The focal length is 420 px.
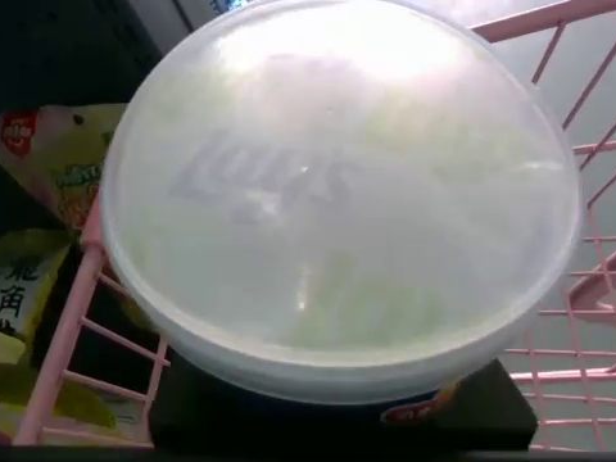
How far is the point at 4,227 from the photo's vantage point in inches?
18.87

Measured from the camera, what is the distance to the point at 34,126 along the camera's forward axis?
28.5 cm

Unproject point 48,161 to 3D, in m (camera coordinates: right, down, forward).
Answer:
(-0.184, -0.050, 0.290)

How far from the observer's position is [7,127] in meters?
0.293

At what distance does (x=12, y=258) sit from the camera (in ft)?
1.499

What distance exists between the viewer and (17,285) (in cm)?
43.1

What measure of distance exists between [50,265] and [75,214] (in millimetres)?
170

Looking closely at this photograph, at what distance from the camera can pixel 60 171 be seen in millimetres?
291

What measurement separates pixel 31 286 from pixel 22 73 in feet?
0.783

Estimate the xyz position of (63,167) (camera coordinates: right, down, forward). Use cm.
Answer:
(-17.2, -4.5, 28.8)

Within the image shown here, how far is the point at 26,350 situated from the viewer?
1.288 feet

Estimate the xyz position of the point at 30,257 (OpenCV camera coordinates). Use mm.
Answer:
(-307, 29, 449)

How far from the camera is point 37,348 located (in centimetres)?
40.4

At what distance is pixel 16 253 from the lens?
460 millimetres

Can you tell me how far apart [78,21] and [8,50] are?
0.195ft
